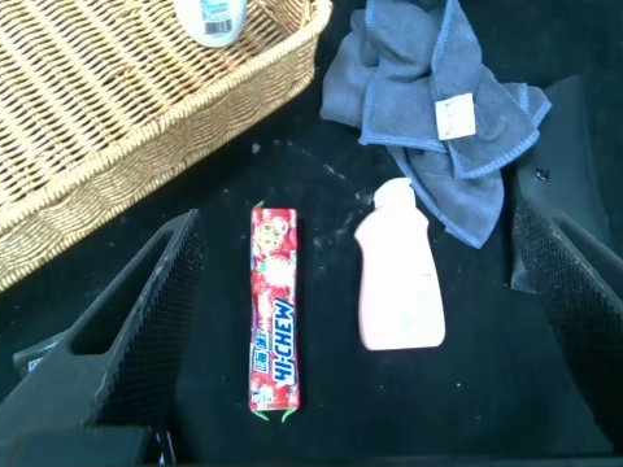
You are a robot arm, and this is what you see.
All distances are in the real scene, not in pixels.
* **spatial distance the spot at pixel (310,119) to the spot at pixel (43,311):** 220 millimetres
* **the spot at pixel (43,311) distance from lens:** 260 millimetres
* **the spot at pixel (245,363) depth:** 268 millimetres
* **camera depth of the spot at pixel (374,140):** 291 millimetres
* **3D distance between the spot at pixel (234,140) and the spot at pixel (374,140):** 101 millimetres
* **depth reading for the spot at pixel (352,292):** 290 millimetres
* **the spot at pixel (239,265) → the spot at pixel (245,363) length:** 64 millimetres
